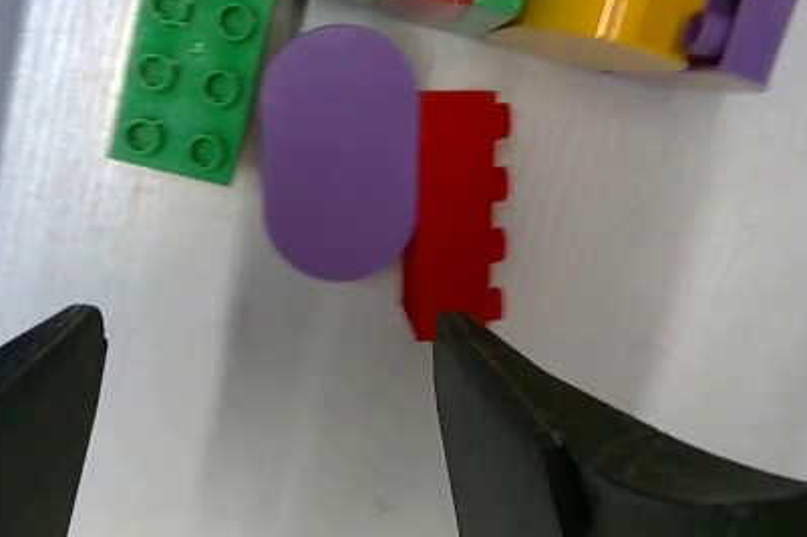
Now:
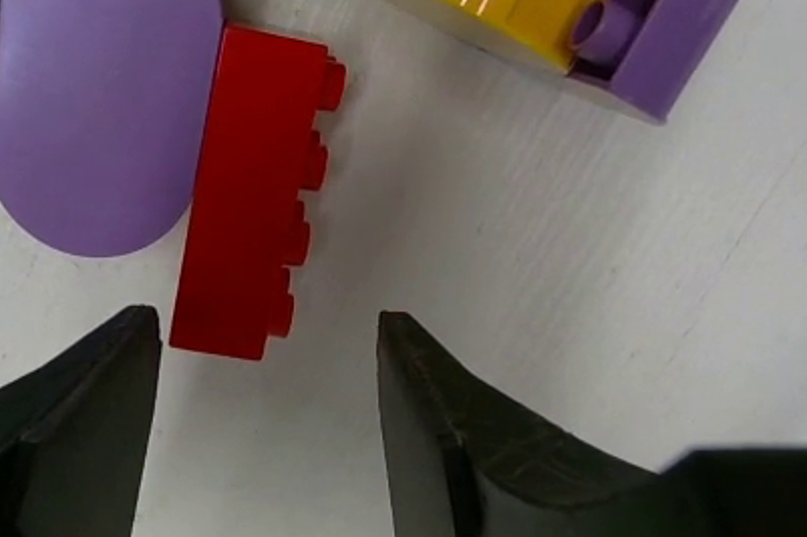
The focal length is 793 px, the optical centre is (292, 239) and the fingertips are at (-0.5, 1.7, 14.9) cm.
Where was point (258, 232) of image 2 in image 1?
[472, 236]
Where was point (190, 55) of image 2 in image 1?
[397, 117]
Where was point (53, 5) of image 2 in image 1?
[299, 102]
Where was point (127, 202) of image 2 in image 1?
[369, 232]
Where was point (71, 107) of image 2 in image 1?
[320, 171]
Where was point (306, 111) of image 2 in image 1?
[488, 142]
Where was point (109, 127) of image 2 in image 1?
[349, 180]
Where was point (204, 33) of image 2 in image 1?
[405, 100]
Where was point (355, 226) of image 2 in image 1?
[534, 227]
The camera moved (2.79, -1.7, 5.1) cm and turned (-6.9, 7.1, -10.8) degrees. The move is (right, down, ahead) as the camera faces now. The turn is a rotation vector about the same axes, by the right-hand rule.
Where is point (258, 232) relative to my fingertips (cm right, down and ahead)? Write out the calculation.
Match in image 1: (472, 236)
Lens distortion: small
With the camera's turn undone = (472, 236) rotated by (6.9, -7.1, 10.8) degrees = (378, 166)
Shift in x = 378 - 258 = 120 px
Pixels from centre = 378 - 292 = 86 px
Depth = (focal length × move right - pixels from centre × move ahead) / shift = (793 × 2.79 - 86 × 5.1) / 120 = (2212.47 - 438.6) / 120 = 1773.87 / 120 = 14.8 cm
Right of the camera = (x - centre x) × depth / focal length = (258 - 292) × 14.8 / 793 = -0.6 cm
Down from the camera = (y - centre y) × depth / focal length = (232 - 239) × 14.8 / 793 = -0.1 cm
Offset = (right, down, depth) - fingertips = (-0.6, -0.1, 14.8) - (-0.5, 1.7, 14.9) = (-0.1, -1.8, -0.1) cm
Would closing now pinch that exact spot? maybe
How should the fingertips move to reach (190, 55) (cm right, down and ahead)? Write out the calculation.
Match in image 1: (397, 117)
Lens distortion: small
With the camera's turn undone = (397, 117) rotated by (6.9, -7.1, 10.8) degrees = (330, 32)
Shift in x = 330 - 190 = 140 px
Pixels from centre = 330 - 292 = 38 px
Depth = (focal length × move right - pixels from centre × move ahead) / shift = (793 × 2.79 - 38 × 5.1) / 140 = (2212.47 - 193.8) / 140 = 2018.67 / 140 = 14.4 cm
Right of the camera = (x - centre x) × depth / focal length = (190 - 292) × 14.4 / 793 = -1.9 cm
Down from the camera = (y - centre y) × depth / focal length = (55 - 239) × 14.4 / 793 = -3.3 cm
Offset = (right, down, depth) - fingertips = (-1.9, -3.3, 14.4) - (-0.5, 1.7, 14.9) = (-1.4, -5.0, -0.5) cm
Would closing now pinch that exact spot? no
